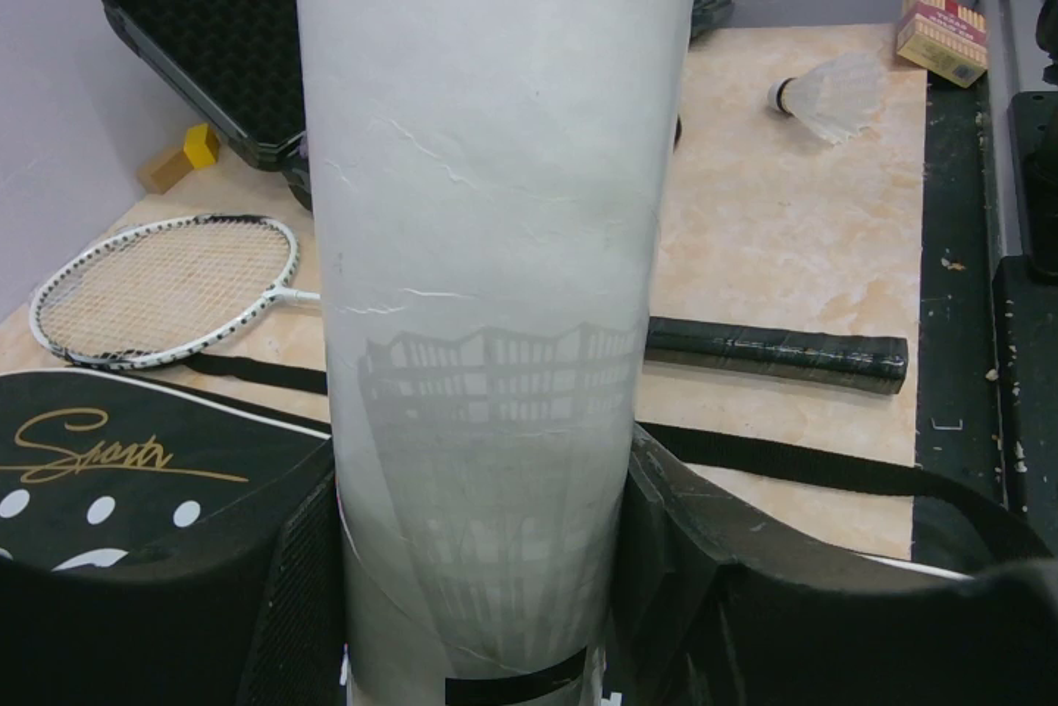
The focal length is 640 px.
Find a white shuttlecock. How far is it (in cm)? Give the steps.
Pixel: (832, 94)
Edges: (818, 67), (847, 137)
Span in the image = sqrt((847 - 818)**2 + (137 - 67)**2) = 76 px
Physical span ~ 5.8 cm
Distance = focal length * physical span / span in the image = 640 * 5.8 / 76 = 48.8 cm
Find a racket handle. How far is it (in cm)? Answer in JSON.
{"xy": [850, 361], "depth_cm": 33.2}
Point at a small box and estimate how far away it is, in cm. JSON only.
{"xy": [941, 30], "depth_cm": 52.2}
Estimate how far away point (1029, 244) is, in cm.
37.0
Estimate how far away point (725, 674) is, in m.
0.07
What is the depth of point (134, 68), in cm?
64.0
